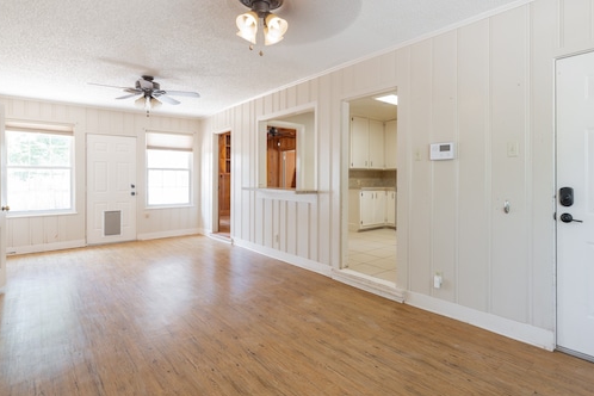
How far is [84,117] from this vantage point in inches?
248

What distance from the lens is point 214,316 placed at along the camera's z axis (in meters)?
3.10

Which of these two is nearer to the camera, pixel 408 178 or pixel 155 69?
pixel 408 178

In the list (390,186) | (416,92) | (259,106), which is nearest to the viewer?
(416,92)

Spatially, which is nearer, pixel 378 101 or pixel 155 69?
pixel 155 69

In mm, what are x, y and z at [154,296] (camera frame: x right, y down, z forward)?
(-1533, 1062, 3668)

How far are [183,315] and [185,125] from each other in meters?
5.31

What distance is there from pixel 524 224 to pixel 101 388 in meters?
3.17

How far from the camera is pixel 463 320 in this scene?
108 inches

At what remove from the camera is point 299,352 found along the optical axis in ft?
7.96

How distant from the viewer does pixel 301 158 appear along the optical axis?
636cm

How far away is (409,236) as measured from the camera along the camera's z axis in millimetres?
3158

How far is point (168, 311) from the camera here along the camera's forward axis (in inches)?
128

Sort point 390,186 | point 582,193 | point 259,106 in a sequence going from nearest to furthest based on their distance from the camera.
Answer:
point 582,193
point 259,106
point 390,186

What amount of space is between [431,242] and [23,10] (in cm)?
413

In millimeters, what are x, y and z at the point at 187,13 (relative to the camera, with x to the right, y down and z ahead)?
(-921, -1588, 2679)

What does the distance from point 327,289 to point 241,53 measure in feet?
9.48

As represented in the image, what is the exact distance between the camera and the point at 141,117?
6.88 m

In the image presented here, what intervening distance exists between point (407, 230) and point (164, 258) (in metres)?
4.00

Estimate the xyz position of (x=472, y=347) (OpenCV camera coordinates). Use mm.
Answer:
(1355, 1137, 2342)

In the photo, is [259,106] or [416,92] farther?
[259,106]

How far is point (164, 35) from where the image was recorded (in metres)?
3.12

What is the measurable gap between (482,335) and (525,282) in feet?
1.84
